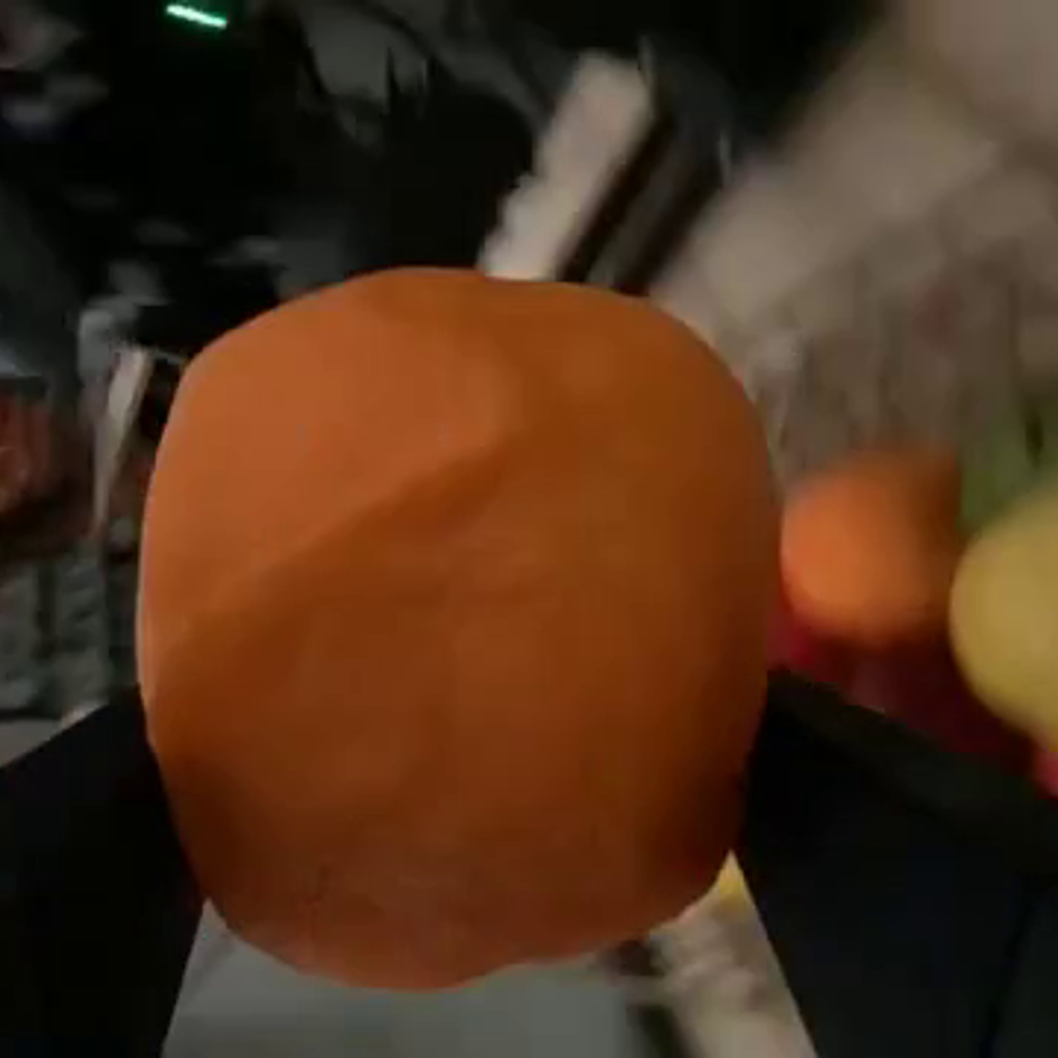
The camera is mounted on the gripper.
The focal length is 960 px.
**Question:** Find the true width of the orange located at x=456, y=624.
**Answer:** 54 mm

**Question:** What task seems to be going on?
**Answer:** Gripping and moving a rounded orange object

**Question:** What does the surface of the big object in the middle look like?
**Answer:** It is a mostly smooth, plain orange surface with a soft crease or ridge running across it.

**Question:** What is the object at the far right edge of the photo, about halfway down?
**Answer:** It is a blurry, rounded yellow object that looks like a piece of fruit.

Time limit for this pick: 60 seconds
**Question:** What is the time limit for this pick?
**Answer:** The time limit is 60 seconds.

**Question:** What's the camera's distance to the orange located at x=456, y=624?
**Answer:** 78 mm

